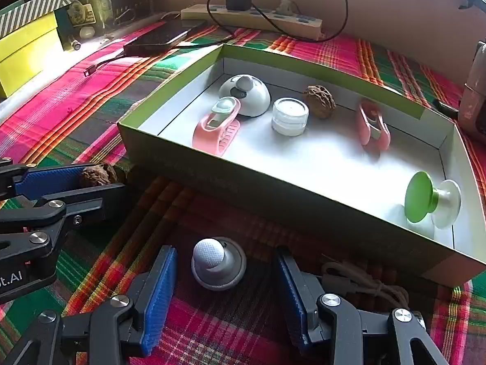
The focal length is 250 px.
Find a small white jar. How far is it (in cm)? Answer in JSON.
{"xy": [289, 116], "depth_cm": 16.9}
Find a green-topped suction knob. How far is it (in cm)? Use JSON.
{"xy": [429, 201], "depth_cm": 11.1}
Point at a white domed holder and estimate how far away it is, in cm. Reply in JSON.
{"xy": [245, 94], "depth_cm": 18.6}
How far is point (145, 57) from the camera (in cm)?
28.7
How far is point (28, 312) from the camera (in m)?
0.102
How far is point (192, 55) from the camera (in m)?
0.282
